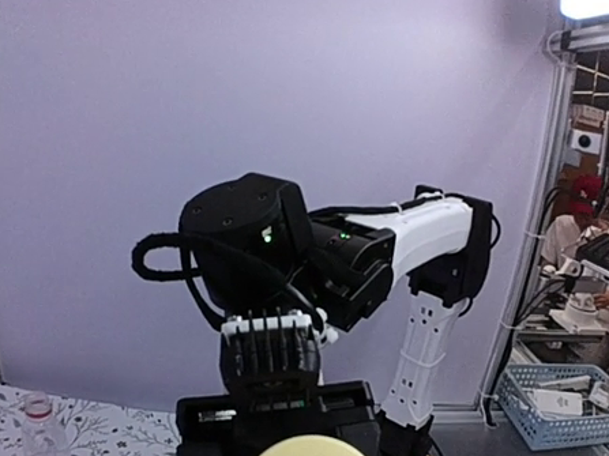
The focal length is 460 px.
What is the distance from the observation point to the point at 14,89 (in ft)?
2.21

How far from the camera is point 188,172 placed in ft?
2.39

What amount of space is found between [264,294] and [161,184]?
52.9 cm

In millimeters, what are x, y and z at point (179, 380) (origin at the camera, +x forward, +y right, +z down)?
(813, -234, 282)

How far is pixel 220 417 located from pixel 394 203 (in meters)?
0.59

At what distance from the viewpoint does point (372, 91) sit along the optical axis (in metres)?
0.71

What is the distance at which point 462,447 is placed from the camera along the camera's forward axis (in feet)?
2.46

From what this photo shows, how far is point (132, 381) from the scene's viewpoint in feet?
2.66

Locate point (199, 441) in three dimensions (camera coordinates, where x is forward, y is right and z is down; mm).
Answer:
(205, -51, 103)

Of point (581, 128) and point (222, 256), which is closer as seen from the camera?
point (222, 256)

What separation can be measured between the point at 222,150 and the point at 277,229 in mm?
502

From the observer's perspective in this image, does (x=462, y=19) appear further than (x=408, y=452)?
Yes

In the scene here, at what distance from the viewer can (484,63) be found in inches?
27.95

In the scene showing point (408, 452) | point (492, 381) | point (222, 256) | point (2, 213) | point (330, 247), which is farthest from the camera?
point (492, 381)

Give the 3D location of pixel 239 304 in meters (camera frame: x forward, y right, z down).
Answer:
(0.257, -0.037, 0.043)

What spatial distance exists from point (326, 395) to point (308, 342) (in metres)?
0.07

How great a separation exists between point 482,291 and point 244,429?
0.71 meters

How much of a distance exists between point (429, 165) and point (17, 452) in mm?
823

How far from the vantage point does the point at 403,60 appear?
2.309 ft

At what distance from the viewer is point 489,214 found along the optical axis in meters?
0.49

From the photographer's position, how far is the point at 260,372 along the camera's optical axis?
0.15 m

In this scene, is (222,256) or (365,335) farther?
(365,335)

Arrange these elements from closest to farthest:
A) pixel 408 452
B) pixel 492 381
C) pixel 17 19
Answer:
pixel 408 452 < pixel 17 19 < pixel 492 381
